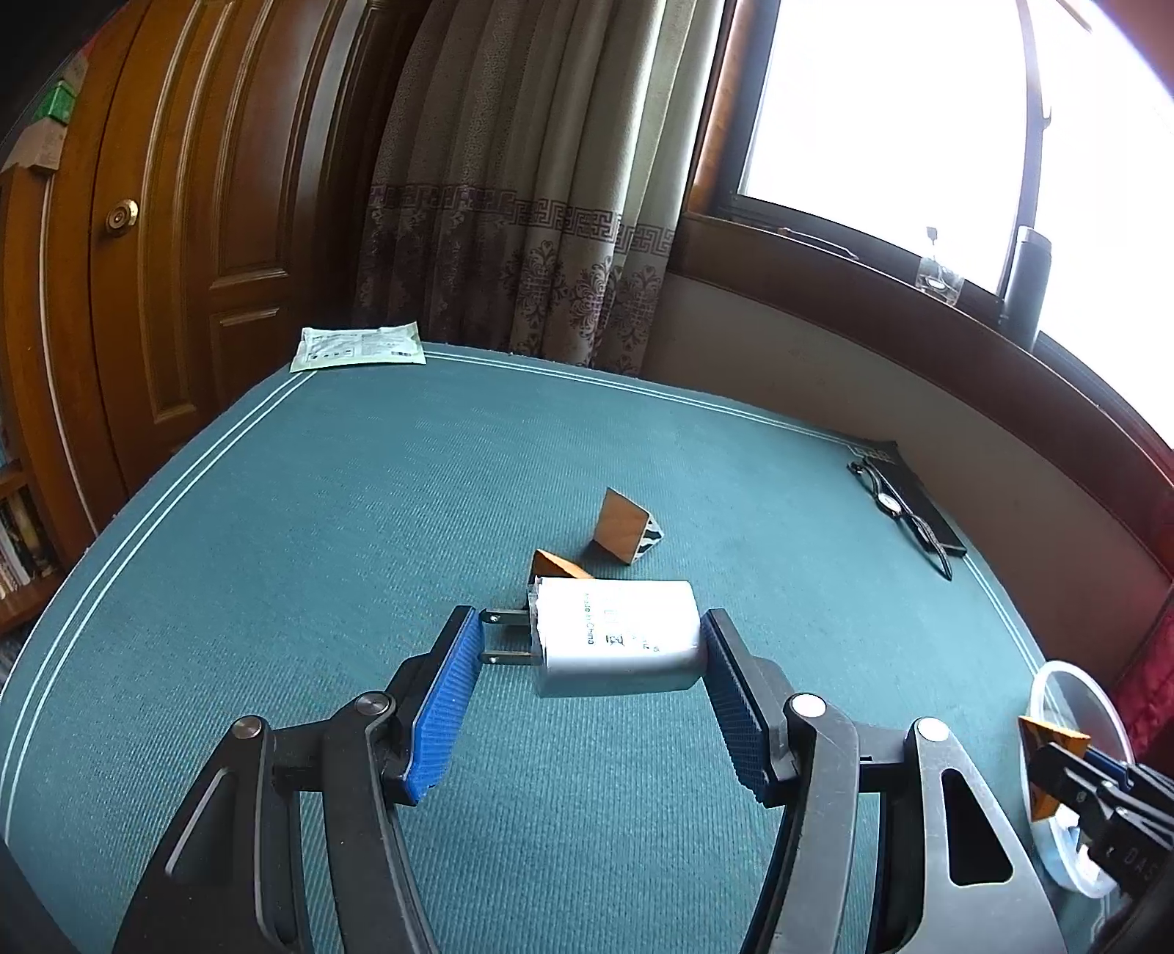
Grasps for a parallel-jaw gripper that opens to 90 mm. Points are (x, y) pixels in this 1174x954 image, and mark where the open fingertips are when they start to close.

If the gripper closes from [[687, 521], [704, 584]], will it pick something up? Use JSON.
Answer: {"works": false, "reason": "misses"}

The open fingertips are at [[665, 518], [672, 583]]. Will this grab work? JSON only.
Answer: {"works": false, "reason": "slips"}

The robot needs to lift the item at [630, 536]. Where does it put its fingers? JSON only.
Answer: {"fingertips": [[592, 544], [669, 534]]}

